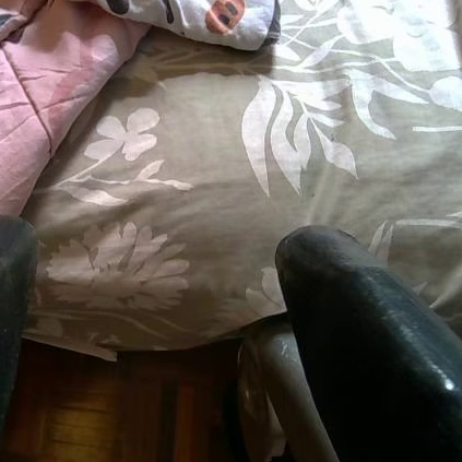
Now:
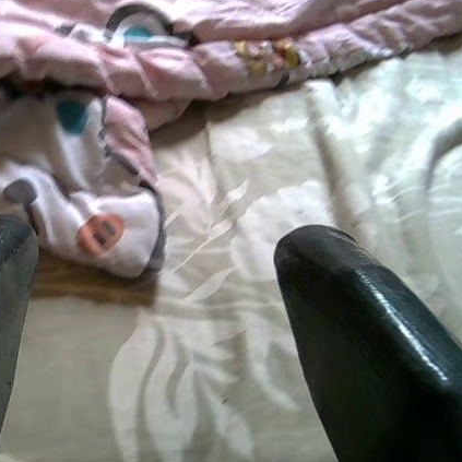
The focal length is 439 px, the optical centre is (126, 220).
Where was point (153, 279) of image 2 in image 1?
[270, 51]
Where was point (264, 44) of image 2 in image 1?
out of view
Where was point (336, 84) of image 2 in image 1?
out of view
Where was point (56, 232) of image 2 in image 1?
[188, 17]
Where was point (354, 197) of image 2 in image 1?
out of view
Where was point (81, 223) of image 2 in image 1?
[208, 7]
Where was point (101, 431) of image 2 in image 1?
[239, 162]
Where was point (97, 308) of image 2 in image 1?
[225, 78]
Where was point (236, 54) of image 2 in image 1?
out of view
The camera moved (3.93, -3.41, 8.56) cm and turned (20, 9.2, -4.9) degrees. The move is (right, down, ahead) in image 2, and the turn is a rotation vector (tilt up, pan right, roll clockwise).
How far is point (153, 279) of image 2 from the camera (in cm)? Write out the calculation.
Match in image 1: (270, 51)
Lens distortion: small
Corrected for the turn = (270, 51) rotated by (-20, -9.2, 4.9) degrees = (195, 224)
Shift in y = 224 − 279 = -55 px
Pixels from centre = 224 − 220 = 4 px
Depth = (focal length × move down − pixels from centre × move ahead) ÷ shift = (439 × (-3.41) − 4 × 8.56) ÷ (-55) = (-1496.99 − 34.24) ÷ (-55) = -1531.23 ÷ (-55) = 27.8 cm
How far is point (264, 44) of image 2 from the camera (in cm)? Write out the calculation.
Match in image 1: out of view, so can't triangulate
Estimated depth ≈ 39.6 cm
